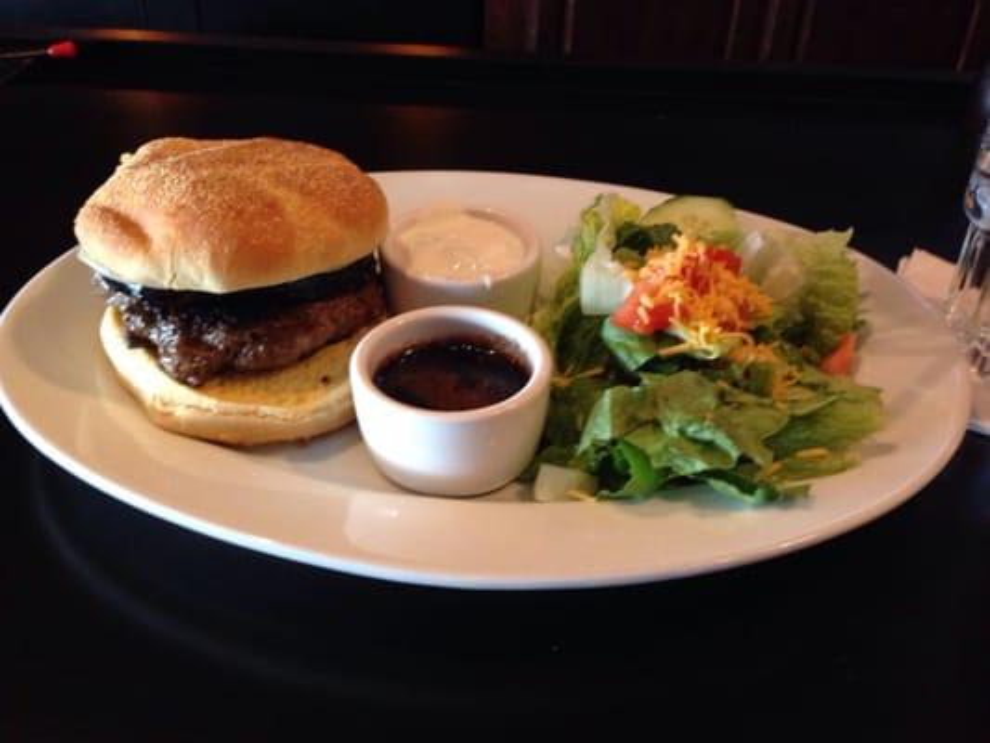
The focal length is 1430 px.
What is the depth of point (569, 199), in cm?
62.3
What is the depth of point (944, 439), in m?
0.463
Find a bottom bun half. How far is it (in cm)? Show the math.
Position in the image: (238, 394)
Endpoints: (121, 379), (353, 409)
Apparent span = √((353 − 121)² + (409 − 379)²) = 234 px
True span ≈ 8.1 cm
Distance = focal length × true span / apparent span = 1430 × 8.1 / 234 = 49.5 cm
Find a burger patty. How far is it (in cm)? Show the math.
Position in the image: (244, 322)
Endpoints: (129, 333), (381, 307)
Apparent span = √((381 − 129)² + (333 − 307)²) = 253 px
True span ≈ 8.9 cm
Distance = focal length × true span / apparent span = 1430 × 8.9 / 253 = 50.3 cm
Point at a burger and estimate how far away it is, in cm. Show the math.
Position in the image: (234, 283)
Endpoints: (194, 142), (283, 439)
Apparent span = √((283 − 194)² + (439 − 142)²) = 310 px
True span ≈ 10.8 cm
Distance = focal length × true span / apparent span = 1430 × 10.8 / 310 = 49.8 cm
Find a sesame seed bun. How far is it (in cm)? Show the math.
Position in the image: (231, 216)
Endpoints: (78, 223), (387, 208)
Apparent span = √((387 − 78)² + (223 − 208)²) = 309 px
True span ≈ 10.7 cm
Distance = focal length × true span / apparent span = 1430 × 10.7 / 309 = 49.5 cm
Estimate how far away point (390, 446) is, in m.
0.469
